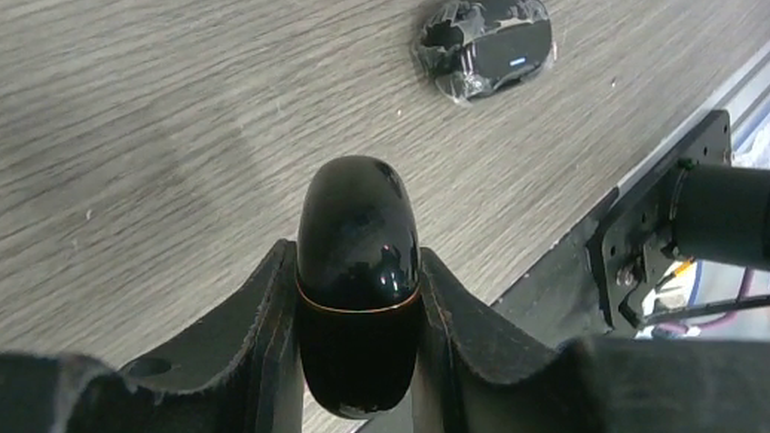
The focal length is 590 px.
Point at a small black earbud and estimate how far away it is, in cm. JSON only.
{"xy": [357, 246], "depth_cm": 10.4}
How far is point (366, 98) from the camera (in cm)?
21.0
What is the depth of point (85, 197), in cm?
15.1
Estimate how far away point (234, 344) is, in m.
0.084
